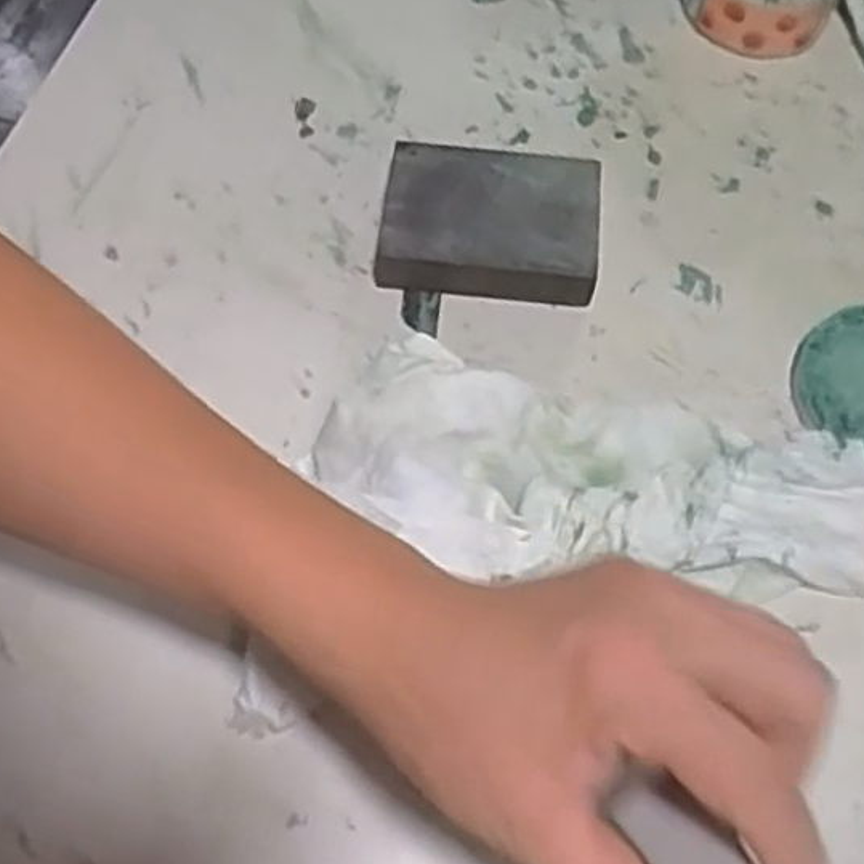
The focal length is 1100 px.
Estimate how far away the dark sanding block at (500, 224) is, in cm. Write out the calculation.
Edges: (379, 218), (600, 237)
True size ≈ 10.3 cm
Size in pixels = √((600 − 379)² + (237 − 218)²) = 222 px
Depth = focal length × true size / size in pixels = 1100 × 10.3 / 222 = 51.0 cm
